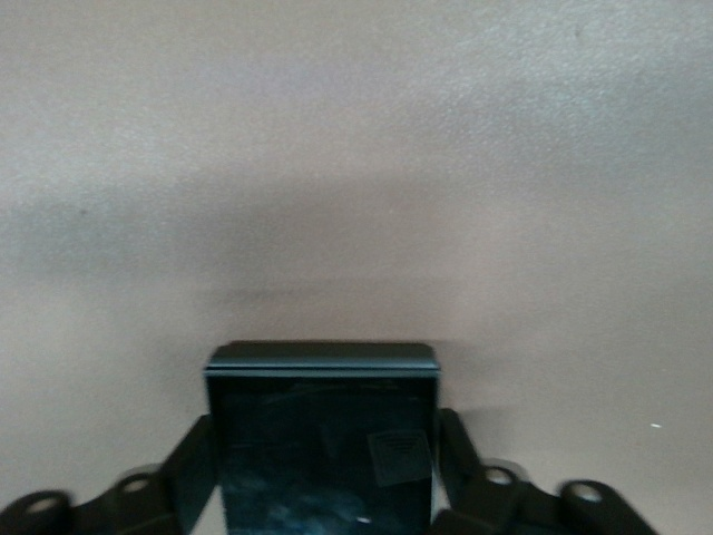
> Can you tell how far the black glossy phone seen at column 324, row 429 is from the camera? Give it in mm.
128 millimetres.
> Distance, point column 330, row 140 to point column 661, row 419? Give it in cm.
14.3 centimetres.
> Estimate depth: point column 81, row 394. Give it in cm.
15.0 centimetres.
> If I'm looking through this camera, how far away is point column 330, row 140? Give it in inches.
5.0 inches.
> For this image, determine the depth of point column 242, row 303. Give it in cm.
14.0 centimetres.
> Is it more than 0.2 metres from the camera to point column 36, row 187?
No.
